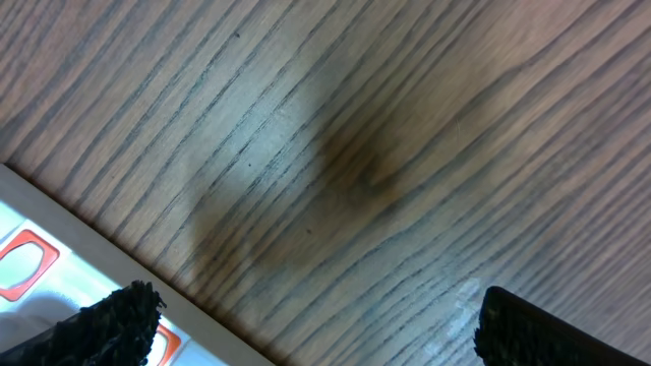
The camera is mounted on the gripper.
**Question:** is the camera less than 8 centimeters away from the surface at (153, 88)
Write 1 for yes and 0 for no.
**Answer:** 0

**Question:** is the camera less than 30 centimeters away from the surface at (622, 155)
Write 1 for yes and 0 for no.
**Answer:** 1

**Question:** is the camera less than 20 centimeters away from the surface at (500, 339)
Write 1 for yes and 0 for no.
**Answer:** 1

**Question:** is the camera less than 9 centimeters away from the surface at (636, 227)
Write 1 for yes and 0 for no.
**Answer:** 0

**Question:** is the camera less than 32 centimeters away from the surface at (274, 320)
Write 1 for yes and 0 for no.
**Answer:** 1

